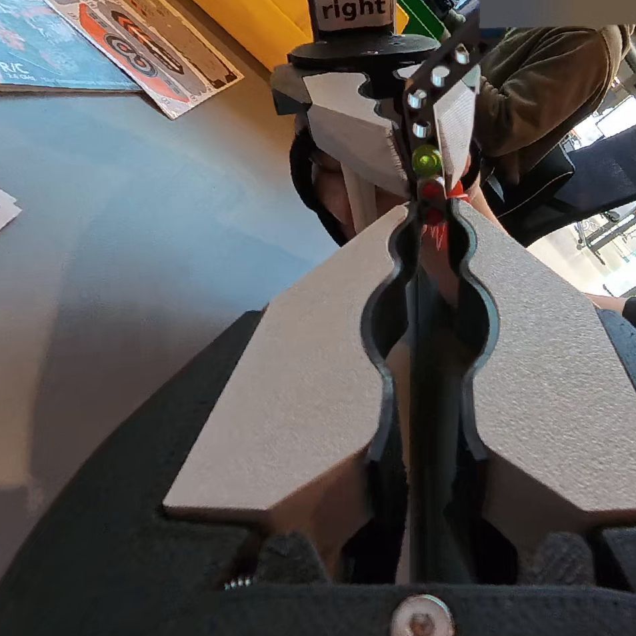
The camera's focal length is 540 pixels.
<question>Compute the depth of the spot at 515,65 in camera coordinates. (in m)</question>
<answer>1.055 m</answer>
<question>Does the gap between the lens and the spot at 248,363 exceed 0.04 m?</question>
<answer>yes</answer>
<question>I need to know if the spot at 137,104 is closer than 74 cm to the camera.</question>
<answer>yes</answer>
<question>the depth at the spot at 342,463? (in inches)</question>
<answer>2.9 in</answer>
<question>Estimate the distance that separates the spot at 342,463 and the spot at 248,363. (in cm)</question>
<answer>2.6 cm</answer>
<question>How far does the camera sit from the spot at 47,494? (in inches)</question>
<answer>7.9 in</answer>
